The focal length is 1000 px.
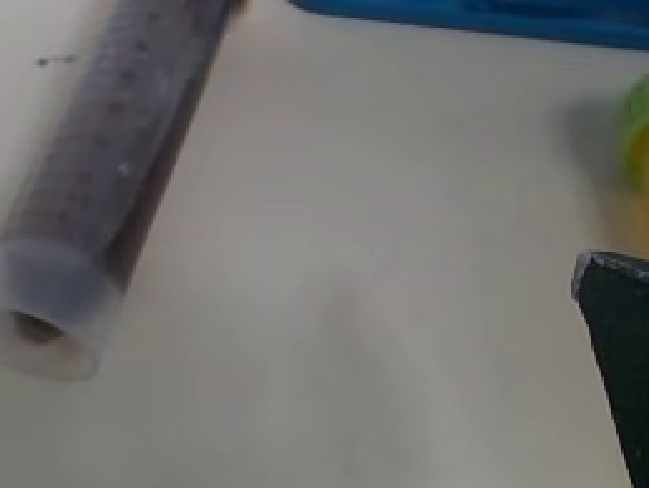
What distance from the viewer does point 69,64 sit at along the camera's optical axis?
0.773ft

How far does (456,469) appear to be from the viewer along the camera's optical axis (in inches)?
7.01

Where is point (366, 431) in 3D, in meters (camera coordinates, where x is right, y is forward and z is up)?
(0.007, 0.181, -0.033)

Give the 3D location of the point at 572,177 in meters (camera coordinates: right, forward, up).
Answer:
(0.051, 0.222, 0.014)

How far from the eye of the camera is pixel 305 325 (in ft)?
0.636

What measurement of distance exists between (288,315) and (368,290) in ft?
0.055

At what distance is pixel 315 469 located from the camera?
0.578ft

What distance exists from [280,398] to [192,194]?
52 millimetres

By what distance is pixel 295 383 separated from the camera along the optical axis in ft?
0.610

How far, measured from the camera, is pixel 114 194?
0.188 metres

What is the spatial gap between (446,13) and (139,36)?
79mm

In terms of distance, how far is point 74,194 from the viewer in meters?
0.186

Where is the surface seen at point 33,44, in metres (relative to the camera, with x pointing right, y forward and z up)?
(-0.072, 0.239, 0.050)

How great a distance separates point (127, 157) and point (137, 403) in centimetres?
4.8

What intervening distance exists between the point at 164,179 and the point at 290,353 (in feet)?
0.144

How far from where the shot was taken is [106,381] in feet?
0.603

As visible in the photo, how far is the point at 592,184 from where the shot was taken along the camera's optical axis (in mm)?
220
